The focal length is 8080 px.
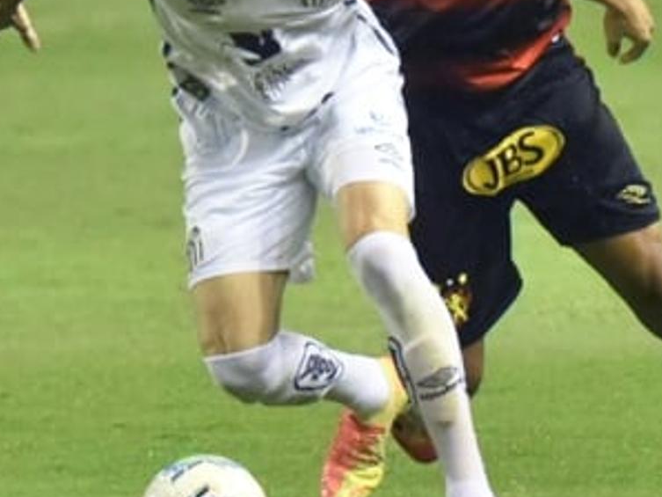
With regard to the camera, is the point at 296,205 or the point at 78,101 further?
the point at 78,101

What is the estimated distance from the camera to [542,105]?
19339 mm

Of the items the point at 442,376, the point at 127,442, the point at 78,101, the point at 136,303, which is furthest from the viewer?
the point at 78,101

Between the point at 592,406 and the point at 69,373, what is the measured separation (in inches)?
78.7

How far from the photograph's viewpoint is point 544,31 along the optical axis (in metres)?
19.6

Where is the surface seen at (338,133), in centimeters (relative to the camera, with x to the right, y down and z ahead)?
(2, -26, 1814)

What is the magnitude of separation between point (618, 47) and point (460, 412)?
35.7 inches

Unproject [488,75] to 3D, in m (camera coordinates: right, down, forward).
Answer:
(0.38, -0.42, 19.48)

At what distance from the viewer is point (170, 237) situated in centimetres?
2947

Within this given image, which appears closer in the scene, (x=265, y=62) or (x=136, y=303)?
(x=265, y=62)

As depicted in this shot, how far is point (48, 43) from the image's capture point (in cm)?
4168

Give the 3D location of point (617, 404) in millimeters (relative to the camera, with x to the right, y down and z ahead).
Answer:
(811, 440, 22863)

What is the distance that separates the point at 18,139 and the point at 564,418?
40.8 feet

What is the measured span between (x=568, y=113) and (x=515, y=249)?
33.6 ft

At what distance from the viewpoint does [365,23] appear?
61.3ft

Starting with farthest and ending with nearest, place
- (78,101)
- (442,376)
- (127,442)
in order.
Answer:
1. (78,101)
2. (127,442)
3. (442,376)

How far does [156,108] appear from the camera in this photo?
120 feet

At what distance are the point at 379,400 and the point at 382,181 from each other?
1666mm

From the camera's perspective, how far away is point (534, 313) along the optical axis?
26.5m

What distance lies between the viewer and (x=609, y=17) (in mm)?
17961

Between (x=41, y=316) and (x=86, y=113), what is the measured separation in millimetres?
10089

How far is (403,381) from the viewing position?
18770mm

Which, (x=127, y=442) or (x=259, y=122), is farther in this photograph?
(x=127, y=442)
